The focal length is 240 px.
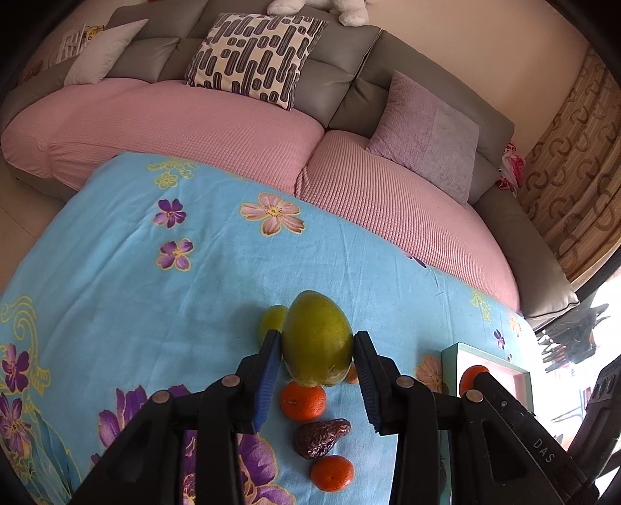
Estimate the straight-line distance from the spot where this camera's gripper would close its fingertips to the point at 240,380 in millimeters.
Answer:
59

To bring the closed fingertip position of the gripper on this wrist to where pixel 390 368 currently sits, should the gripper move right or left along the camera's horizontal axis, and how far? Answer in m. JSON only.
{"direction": "right", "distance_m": 0.032}

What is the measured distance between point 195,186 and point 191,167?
52 mm

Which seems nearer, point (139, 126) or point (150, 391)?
point (150, 391)

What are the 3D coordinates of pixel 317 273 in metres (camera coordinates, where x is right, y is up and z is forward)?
(0.003, 0.000, 0.285)

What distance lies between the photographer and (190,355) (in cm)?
17.7

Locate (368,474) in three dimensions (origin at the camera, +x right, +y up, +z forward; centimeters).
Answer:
(5.2, -19.5, 16.6)

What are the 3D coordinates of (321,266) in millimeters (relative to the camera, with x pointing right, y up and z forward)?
(8, 9, 294)

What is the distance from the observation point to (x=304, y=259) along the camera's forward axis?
0.289 metres

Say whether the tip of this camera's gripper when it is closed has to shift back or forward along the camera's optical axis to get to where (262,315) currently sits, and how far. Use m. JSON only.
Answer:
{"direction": "forward", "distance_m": 0.100}

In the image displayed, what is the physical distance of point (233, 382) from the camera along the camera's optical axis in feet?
0.251

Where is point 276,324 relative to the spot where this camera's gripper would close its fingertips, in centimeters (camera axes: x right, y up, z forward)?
(-3.3, -0.9, 7.2)

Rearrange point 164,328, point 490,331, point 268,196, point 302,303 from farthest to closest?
point 490,331 → point 268,196 → point 164,328 → point 302,303

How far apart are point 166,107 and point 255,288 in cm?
53.9

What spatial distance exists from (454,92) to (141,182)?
3.504 feet

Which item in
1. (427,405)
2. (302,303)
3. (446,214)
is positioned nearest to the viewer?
(427,405)

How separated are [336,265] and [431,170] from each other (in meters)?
0.567

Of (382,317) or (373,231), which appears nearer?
(382,317)

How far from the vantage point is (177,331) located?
184 millimetres

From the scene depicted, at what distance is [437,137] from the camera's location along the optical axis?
598 millimetres

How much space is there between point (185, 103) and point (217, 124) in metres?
0.158

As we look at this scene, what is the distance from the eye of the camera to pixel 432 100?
1.918 feet

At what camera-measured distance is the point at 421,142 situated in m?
0.600

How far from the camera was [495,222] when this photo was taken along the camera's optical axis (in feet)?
2.430

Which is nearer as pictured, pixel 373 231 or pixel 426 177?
pixel 373 231

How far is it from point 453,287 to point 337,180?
1.023 ft

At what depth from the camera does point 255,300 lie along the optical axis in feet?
0.772
